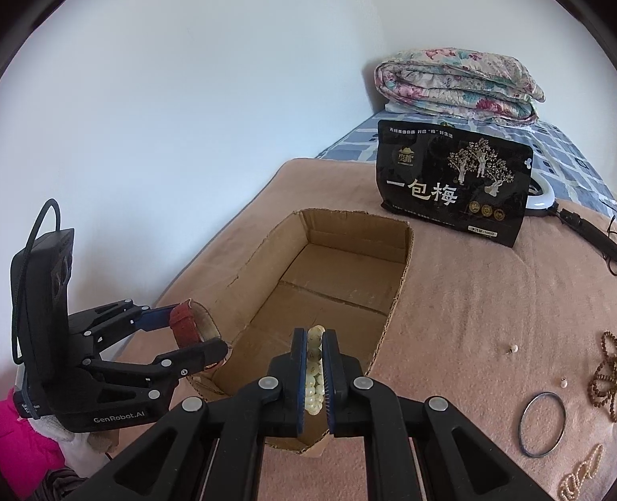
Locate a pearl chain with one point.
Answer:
[579,476]

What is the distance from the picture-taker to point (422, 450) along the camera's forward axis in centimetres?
4.9

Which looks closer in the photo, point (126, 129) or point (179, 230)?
point (126, 129)

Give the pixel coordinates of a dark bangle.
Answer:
(541, 424)

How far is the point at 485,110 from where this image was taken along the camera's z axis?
0.687 metres

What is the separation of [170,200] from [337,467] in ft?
1.529

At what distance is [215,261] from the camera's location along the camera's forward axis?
1.368 feet

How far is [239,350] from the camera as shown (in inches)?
10.58

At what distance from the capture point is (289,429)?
58 millimetres

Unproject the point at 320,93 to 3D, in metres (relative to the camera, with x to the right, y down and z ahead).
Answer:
(0.037, -0.502, 0.664)

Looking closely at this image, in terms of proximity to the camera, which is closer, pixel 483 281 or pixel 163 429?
pixel 163 429

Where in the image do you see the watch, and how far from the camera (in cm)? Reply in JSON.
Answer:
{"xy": [184, 325], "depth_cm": 15.6}

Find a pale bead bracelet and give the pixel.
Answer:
(314,376)

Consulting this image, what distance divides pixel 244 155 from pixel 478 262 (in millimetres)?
493

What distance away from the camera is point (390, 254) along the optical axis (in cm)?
30.6

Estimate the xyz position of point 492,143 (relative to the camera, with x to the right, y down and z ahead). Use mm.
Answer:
(236, -146, 230)

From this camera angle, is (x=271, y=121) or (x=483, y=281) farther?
(x=271, y=121)

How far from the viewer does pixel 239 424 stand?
0.172 feet

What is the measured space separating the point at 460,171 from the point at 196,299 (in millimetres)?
441

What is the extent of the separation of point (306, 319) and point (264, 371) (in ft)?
0.256

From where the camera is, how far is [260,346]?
26.7 cm
